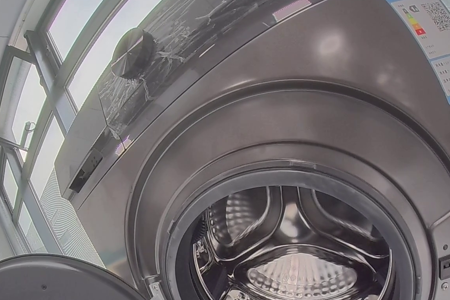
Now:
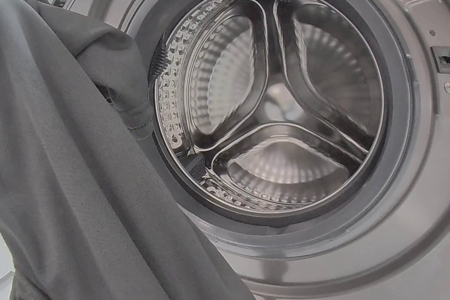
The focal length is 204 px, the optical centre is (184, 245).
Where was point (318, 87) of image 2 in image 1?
[331, 213]
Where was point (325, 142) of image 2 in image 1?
[336, 254]
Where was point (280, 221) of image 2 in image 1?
out of view
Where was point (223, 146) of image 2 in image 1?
[244, 257]
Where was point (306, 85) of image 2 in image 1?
[318, 209]
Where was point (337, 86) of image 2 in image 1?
[345, 204]
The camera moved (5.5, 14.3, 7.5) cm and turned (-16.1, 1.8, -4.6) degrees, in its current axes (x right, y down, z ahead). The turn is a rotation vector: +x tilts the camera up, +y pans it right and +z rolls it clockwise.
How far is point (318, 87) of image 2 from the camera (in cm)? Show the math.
Match in image 1: (331, 213)
Lens distortion: too large to triangulate
Depth by eye ≈ 28.2 cm
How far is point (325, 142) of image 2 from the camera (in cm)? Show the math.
Match in image 1: (336, 254)
Lens distortion: too large to triangulate
Depth by eye ≈ 33.8 cm
